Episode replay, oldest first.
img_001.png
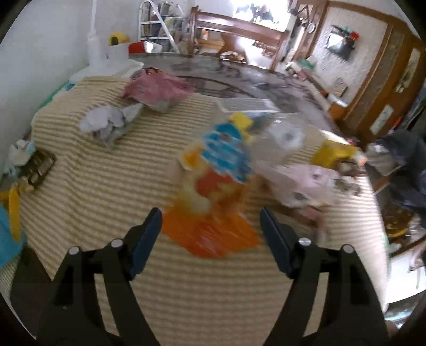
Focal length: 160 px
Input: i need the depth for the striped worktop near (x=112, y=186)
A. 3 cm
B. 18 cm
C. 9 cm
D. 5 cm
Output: B
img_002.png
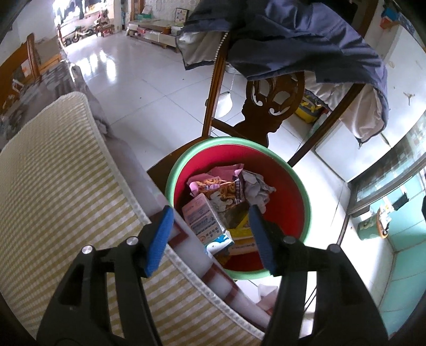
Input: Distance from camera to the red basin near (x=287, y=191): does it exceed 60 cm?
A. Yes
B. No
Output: B
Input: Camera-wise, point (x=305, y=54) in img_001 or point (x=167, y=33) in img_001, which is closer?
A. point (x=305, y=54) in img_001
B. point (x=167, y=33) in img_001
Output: B
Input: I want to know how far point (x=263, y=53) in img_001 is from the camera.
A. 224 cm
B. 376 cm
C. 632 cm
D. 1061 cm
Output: B
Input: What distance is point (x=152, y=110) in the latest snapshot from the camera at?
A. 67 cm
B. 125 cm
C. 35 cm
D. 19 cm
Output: B
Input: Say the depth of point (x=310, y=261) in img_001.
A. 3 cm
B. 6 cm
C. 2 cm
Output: B
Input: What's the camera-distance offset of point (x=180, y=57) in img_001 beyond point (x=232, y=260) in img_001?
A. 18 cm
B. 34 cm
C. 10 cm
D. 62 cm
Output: B
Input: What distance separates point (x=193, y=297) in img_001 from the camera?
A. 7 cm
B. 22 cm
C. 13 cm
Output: C
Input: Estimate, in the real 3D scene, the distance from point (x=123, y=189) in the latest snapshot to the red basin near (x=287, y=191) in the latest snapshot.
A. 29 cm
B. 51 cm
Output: A
